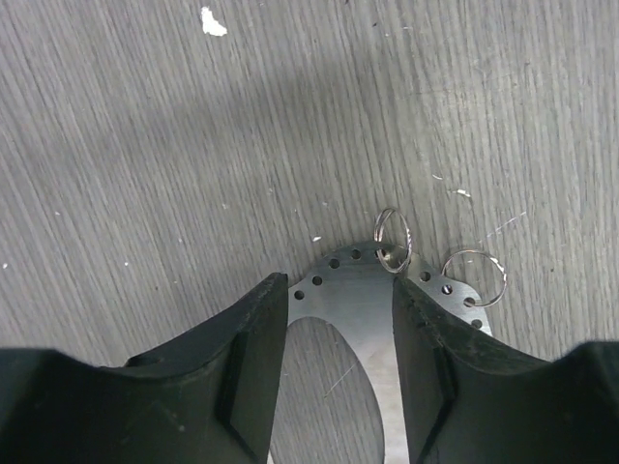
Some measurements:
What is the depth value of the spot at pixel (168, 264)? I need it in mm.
172 millimeters
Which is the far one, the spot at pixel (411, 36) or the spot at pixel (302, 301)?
the spot at pixel (302, 301)
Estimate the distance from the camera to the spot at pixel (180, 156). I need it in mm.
159 millimeters
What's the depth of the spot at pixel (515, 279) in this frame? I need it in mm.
151 millimeters
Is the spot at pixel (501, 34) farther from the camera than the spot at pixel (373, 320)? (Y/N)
N
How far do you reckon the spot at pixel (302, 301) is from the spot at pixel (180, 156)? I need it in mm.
72 millimeters
